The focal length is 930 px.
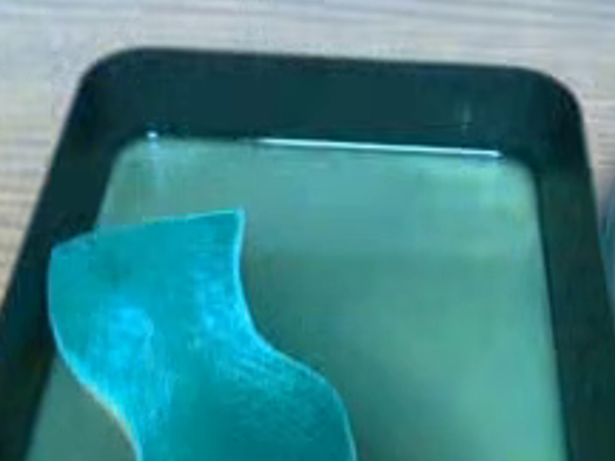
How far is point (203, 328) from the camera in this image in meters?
0.285

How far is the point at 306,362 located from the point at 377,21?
20.5 cm

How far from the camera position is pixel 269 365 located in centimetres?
28.1

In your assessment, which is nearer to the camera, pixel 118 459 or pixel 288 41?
pixel 118 459

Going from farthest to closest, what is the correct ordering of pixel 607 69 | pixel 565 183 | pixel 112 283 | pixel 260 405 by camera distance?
pixel 607 69 → pixel 565 183 → pixel 112 283 → pixel 260 405

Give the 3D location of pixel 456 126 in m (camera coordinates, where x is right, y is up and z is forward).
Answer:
(0.059, 0.040, 0.379)

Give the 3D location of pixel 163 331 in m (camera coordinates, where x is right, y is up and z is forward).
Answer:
(-0.045, -0.031, 0.281)

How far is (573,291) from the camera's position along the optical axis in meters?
0.318

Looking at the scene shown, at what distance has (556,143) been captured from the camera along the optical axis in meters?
0.363

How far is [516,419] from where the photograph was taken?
11.80 inches

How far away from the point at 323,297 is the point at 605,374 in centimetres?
10.1

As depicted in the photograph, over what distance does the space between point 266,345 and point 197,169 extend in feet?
0.366

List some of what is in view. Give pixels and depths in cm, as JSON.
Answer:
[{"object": "teal sponge", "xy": [189, 385], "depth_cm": 26.9}]

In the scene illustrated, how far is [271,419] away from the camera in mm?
264

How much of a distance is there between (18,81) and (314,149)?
0.143 m

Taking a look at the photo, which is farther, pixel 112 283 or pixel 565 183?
pixel 565 183

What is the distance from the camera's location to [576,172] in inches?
13.42

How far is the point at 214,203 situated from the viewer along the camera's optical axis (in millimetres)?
364
